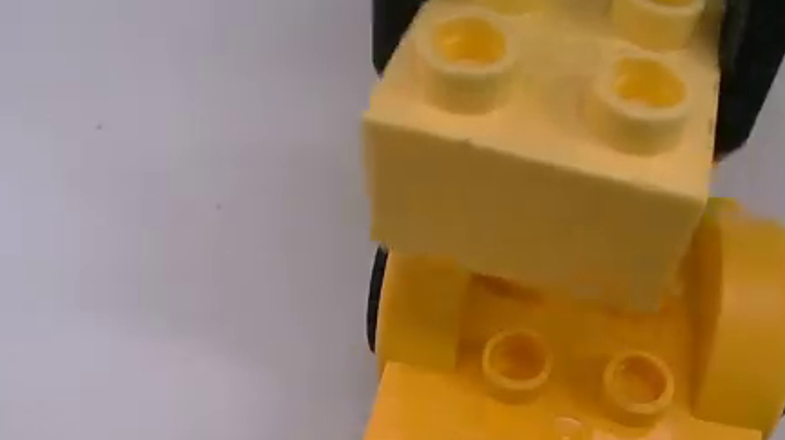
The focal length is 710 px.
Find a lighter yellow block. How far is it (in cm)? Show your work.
Position in the image: (541, 120)
Edge pixels: (384, 75), (710, 152)
Size in the image = √((710 - 384)² + (152 - 75)²) = 335 px
Actual size ≈ 3.2 cm
Distance from the camera = focal length · actual size / size in the image = 710 · 3.2 / 335 = 6.8 cm
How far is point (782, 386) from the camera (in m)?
0.091
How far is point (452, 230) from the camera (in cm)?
7.5
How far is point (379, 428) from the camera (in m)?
0.091
